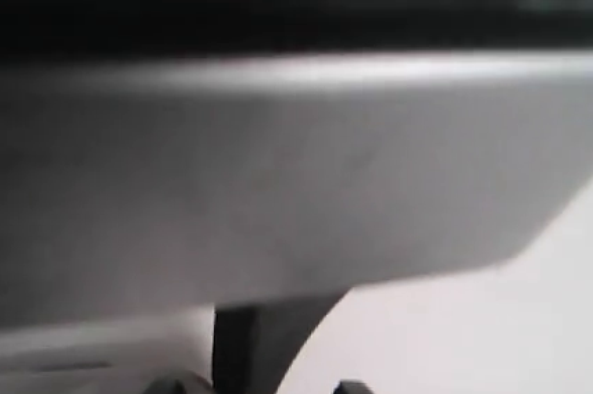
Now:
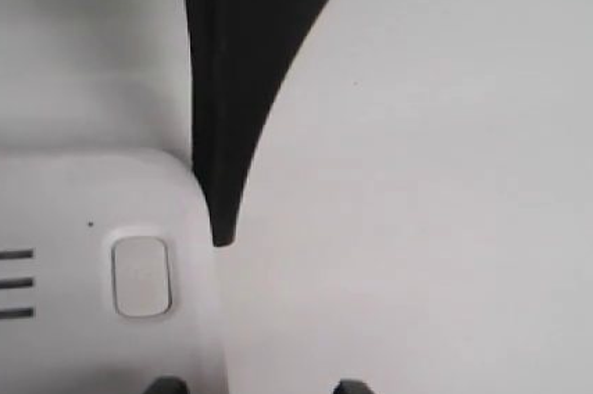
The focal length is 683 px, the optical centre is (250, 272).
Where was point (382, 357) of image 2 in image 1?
out of view
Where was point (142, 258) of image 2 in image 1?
out of view
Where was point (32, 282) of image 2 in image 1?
out of view
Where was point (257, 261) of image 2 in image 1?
out of view
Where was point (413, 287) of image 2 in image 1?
out of view
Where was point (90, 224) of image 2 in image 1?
out of view
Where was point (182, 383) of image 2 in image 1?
on the gripper
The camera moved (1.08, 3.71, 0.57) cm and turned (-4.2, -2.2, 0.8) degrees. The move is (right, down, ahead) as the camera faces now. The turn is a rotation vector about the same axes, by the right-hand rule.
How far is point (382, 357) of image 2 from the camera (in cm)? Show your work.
Same point in image 1: out of view, so can't triangulate
Estimated depth ≈ 16.7 cm
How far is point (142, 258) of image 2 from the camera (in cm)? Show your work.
Same point in image 1: out of view, so can't triangulate
Estimated depth ≈ 13.9 cm
